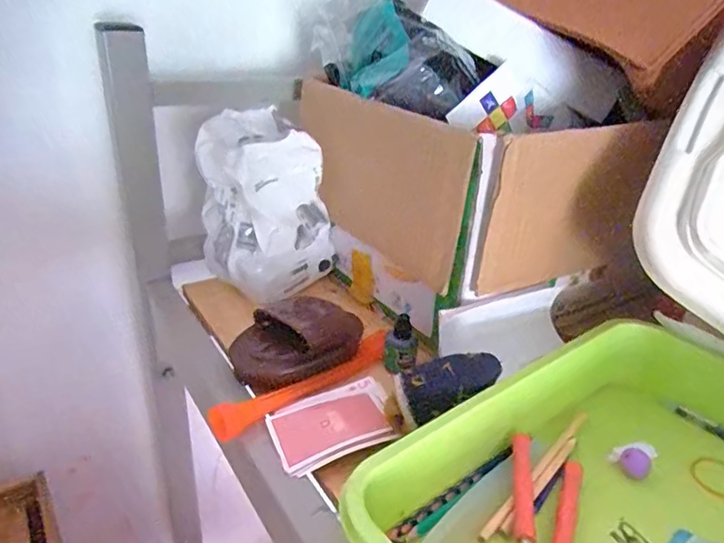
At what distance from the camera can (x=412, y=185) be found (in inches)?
20.66

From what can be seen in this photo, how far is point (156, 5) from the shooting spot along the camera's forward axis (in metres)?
0.535

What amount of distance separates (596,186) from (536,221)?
0.071 meters

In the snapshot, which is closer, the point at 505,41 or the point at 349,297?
the point at 505,41

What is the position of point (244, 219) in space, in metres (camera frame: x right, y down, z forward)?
(-0.126, -0.056, 0.581)

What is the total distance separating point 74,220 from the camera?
2.165 feet

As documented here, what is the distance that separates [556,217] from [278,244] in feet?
0.941

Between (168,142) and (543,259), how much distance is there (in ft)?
1.439

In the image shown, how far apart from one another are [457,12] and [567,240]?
0.250 metres

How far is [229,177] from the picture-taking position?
0.546 meters

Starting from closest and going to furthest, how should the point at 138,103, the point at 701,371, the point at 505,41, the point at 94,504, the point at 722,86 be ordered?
the point at 722,86 → the point at 701,371 → the point at 505,41 → the point at 138,103 → the point at 94,504

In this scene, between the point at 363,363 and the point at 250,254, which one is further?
the point at 250,254

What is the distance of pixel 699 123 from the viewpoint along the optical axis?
1.394 feet

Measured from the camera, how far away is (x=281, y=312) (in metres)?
0.514

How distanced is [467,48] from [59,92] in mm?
413

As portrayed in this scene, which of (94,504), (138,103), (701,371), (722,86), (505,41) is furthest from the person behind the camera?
(94,504)

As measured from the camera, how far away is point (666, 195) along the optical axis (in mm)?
408

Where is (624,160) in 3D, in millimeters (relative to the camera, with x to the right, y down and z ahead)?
(238, -101, 493)

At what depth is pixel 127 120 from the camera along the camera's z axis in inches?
23.79

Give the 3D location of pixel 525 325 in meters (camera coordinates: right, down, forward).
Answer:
(0.158, 0.052, 0.527)

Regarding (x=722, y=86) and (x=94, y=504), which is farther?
(x=94, y=504)

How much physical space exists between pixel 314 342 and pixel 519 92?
1.037ft

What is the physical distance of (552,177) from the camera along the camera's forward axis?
0.459 meters
